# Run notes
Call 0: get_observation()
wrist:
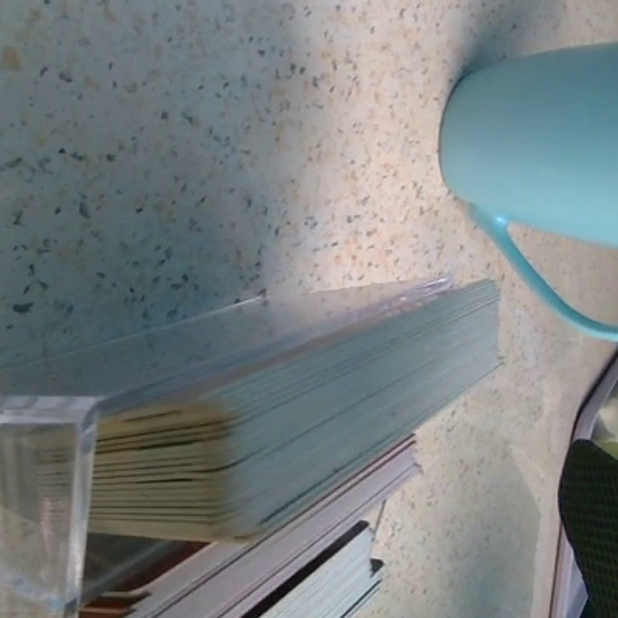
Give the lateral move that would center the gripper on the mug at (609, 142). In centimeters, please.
right: 11.8 cm
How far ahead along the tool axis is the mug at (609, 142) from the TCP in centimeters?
13.8 cm
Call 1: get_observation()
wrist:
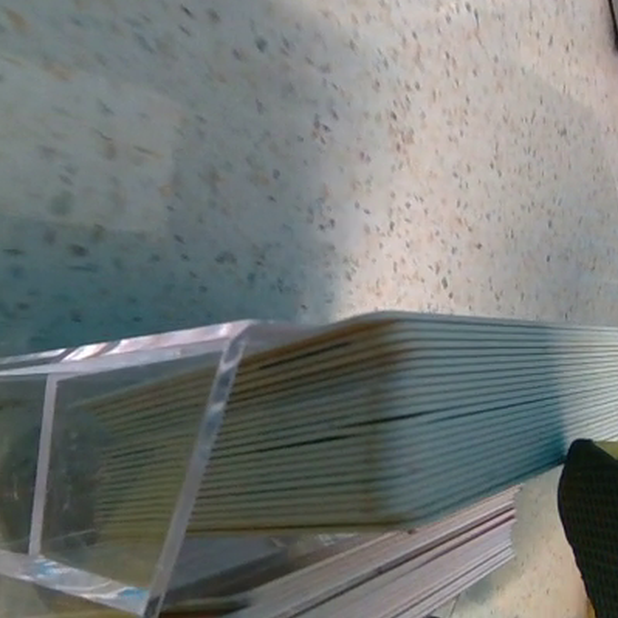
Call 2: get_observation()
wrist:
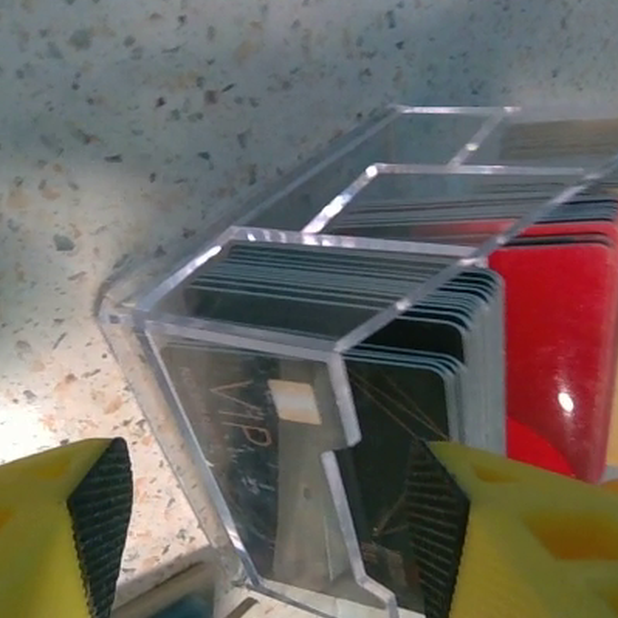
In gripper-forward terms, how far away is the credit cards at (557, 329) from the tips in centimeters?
3.3 cm
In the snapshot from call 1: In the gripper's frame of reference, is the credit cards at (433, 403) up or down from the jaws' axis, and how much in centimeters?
up: 2.4 cm
